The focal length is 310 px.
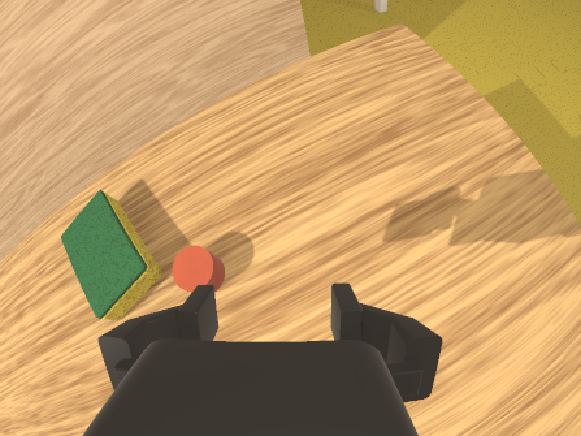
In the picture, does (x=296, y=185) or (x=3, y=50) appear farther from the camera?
(x=3, y=50)

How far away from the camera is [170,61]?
57.5cm

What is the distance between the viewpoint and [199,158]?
0.960 feet

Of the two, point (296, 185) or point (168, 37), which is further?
point (168, 37)

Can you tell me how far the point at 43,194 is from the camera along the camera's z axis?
0.660m

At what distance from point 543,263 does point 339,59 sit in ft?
0.928

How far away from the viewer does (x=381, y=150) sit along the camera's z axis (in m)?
0.261

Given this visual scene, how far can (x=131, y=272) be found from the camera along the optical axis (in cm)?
23.0

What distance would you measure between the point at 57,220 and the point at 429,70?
0.455 metres

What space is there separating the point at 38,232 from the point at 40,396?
0.659ft

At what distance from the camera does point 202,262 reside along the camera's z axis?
0.229 metres

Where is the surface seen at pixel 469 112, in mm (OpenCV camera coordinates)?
(173, -104, 259)

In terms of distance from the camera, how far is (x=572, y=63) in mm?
994

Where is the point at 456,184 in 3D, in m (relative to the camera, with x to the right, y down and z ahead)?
(0.140, -0.029, 0.238)

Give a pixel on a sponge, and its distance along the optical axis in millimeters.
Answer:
(109, 258), 239 millimeters

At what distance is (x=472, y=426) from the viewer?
171 millimetres

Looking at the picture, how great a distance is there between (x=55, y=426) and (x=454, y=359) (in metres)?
0.401

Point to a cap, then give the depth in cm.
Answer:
(198, 268), 22.8 cm
